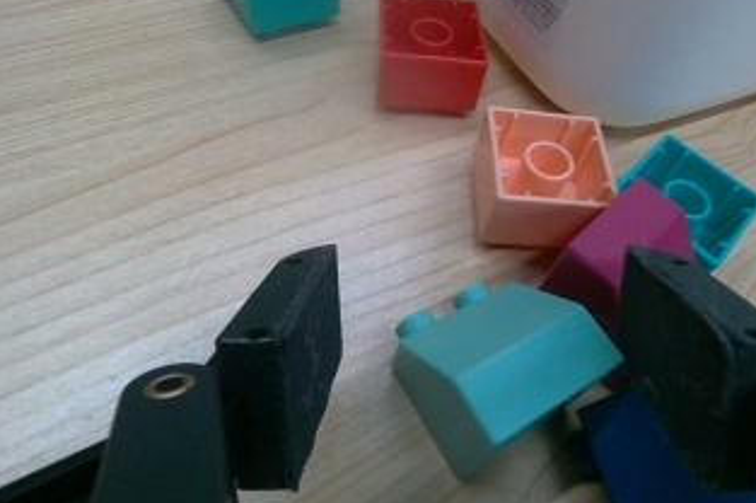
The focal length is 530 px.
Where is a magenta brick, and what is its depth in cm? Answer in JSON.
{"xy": [621, 243], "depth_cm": 11.3}
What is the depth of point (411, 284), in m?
0.136
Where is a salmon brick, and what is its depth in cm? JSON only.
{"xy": [542, 175], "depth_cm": 13.3}
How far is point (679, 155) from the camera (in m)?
0.148
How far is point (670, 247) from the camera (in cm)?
11.9
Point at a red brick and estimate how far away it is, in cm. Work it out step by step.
Position in the image: (433, 47)
Edges: (381, 52), (487, 54)
Size in pixels = sqrt((487 - 381)^2 + (54 - 52)^2) = 106 px
Real size: about 3.2 cm
Depth = focal length * real size / size in pixels = 530 * 3.2 / 106 = 16.0 cm
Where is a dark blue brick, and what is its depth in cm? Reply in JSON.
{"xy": [653, 484], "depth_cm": 9.9}
